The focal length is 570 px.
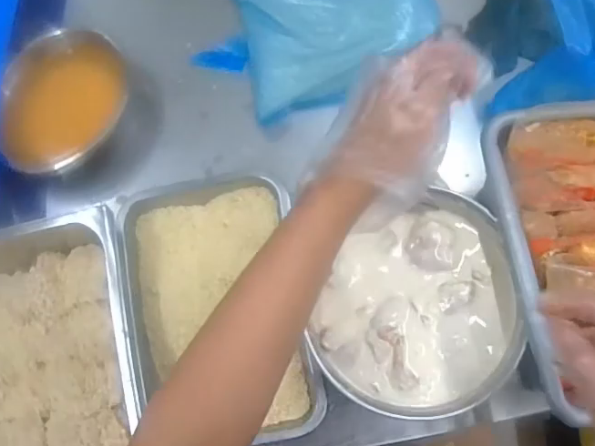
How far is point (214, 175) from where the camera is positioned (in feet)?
2.360

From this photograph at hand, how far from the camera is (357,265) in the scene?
0.564 m

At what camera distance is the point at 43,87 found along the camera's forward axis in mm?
656

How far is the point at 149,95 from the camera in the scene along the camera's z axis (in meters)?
0.740

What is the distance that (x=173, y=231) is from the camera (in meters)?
0.674

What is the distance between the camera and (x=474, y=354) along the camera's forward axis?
0.544 m

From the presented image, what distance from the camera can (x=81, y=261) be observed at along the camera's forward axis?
0.641 metres

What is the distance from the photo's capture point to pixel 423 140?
36.2cm

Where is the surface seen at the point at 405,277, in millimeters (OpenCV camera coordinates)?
(109, 55, 564)

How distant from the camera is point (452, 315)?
55.4 centimetres

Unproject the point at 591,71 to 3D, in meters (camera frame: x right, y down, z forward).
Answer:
(0.351, -0.197, 0.609)

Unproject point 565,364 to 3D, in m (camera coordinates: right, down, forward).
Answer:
(0.190, 0.099, 0.361)

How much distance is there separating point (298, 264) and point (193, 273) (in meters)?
0.305
